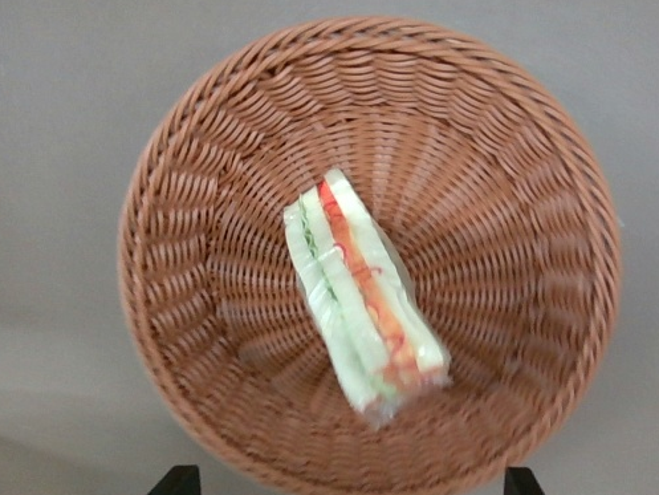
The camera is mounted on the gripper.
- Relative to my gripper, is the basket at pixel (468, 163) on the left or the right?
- right
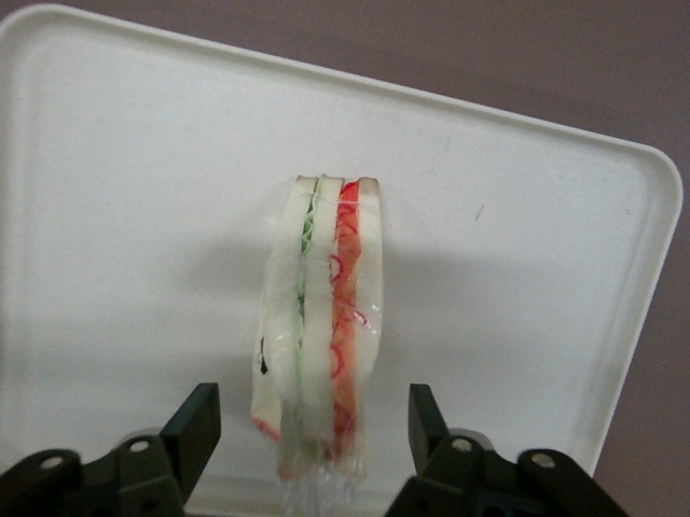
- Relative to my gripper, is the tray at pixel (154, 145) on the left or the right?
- left
